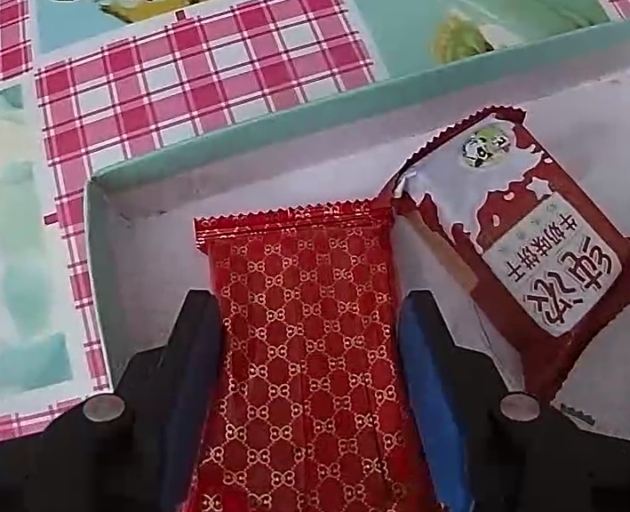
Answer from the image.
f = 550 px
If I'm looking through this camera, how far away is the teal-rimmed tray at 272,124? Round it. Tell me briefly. About 15 cm.
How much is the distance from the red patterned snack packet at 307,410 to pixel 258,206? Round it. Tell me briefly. approx 7 cm
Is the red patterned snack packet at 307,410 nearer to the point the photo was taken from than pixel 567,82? Yes.
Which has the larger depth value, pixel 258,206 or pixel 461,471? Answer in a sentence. That would be pixel 258,206.
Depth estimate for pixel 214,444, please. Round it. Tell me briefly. About 11 cm.
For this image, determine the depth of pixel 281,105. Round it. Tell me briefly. Somewhere near 18 cm.
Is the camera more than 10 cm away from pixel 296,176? Yes.
